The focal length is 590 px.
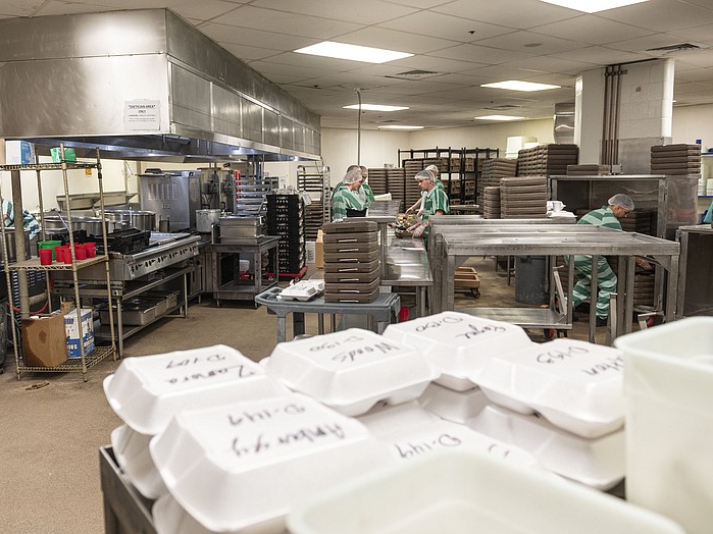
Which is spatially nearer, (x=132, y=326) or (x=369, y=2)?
(x=369, y=2)

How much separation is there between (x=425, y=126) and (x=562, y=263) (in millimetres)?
9294

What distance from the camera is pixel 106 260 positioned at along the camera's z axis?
15.4 feet

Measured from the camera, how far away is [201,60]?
5.25 meters

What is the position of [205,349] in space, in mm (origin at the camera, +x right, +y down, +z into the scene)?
(-320, 174, 1251)

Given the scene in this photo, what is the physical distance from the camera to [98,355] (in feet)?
15.5

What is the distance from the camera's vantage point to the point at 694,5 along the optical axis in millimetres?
4857

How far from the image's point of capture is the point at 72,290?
4.93 m

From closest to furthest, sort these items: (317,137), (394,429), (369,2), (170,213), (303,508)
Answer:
(303,508) → (394,429) → (369,2) → (170,213) → (317,137)

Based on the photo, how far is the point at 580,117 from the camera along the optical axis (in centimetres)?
760

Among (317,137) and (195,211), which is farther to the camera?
(317,137)

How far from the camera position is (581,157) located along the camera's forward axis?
769cm

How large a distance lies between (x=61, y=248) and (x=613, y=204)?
489 cm

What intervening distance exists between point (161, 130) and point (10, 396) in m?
2.22

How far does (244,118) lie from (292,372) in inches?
233

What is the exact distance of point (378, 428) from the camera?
996 mm

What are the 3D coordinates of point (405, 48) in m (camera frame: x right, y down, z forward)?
(0.50, -2.24, 6.08)

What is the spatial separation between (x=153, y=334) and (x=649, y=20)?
211 inches

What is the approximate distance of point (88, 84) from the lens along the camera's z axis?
4.58 metres

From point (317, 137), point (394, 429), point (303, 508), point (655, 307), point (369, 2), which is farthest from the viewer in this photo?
point (317, 137)

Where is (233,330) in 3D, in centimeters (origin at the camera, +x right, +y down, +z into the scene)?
(-121, 63, 581)

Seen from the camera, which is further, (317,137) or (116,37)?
(317,137)

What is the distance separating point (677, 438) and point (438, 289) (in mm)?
3084
